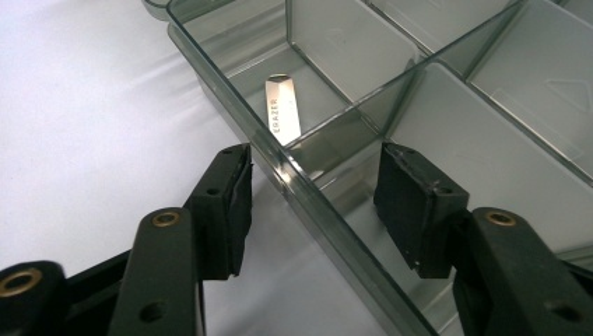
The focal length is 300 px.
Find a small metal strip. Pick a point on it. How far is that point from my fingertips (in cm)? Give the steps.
Where the fingertips would meet: at (323, 173), depth: about 11.2 cm
Small metal strip: at (280, 114), depth: about 11.9 cm
Ahead = object depth - fingertip depth = 11.9 - 11.2 = 0.7 cm
Right of the fingertips: about -1.6 cm
Down from the fingertips: about -2.3 cm
Distance = sqrt(ahead^2 + right^2 + down^2) = sqrt(0.7^2 + (-1.6)^2 + (-2.3)^2) = 2.9 cm
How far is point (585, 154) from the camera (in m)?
0.109
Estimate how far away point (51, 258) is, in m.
0.101
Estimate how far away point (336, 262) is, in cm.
9.9
